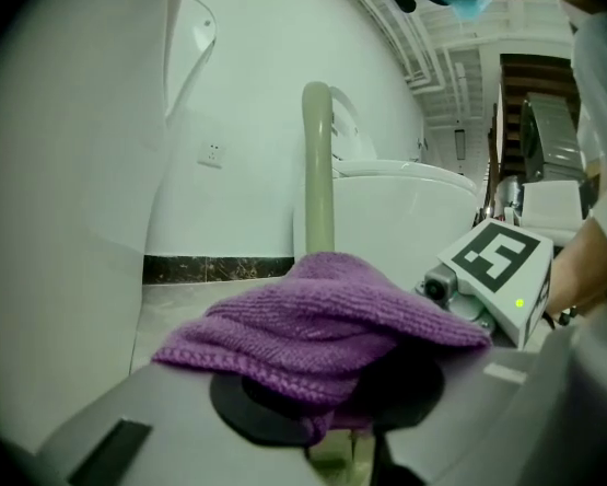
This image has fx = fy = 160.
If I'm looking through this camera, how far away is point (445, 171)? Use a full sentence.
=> The distance from the camera to point (445, 171) is 306mm.
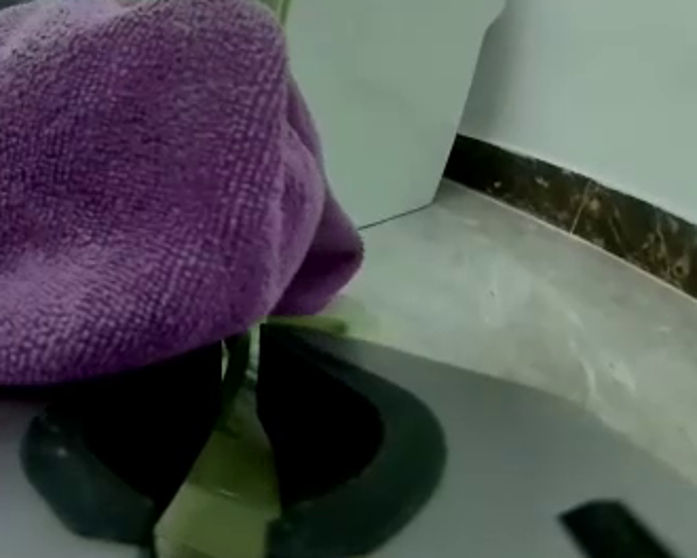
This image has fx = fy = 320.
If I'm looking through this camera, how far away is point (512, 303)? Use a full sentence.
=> The distance from the camera to point (512, 303) is 366mm.
